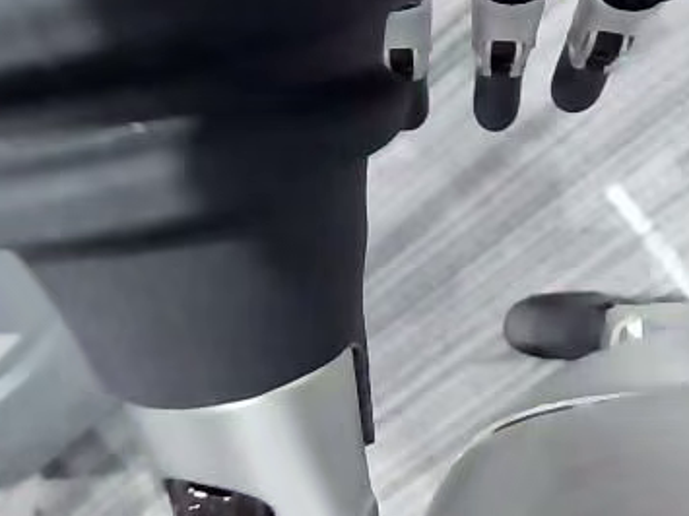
I'd like the distance from the camera to point (651,406).
[a] 9.4 centimetres
[b] 14.1 centimetres
[b] 14.1 centimetres
I'd like the distance from the camera to point (396,88).
[a] 10.0 centimetres
[b] 6.1 centimetres
[b] 6.1 centimetres
I'd like the distance from the camera to point (653,90).
[a] 115.1 centimetres
[b] 53.9 centimetres
[b] 53.9 centimetres
I'd like the distance from the camera to point (255,53).
[a] 8.2 centimetres
[b] 4.8 centimetres
[b] 4.8 centimetres
I'd like the distance from the camera to point (204,515).
[a] 27.8 centimetres
[b] 13.8 centimetres
[c] 6.9 centimetres
[c] 6.9 centimetres
I'd like the distance from the camera to point (113,503).
[a] 17.0 centimetres
[b] 66.7 centimetres
[c] 33.7 centimetres
[d] 8.6 centimetres
[b] 66.7 centimetres
what is distance of point (35,109) to the camera
[a] 2.5 centimetres
[b] 9.3 centimetres
[c] 4.8 centimetres
[c] 4.8 centimetres
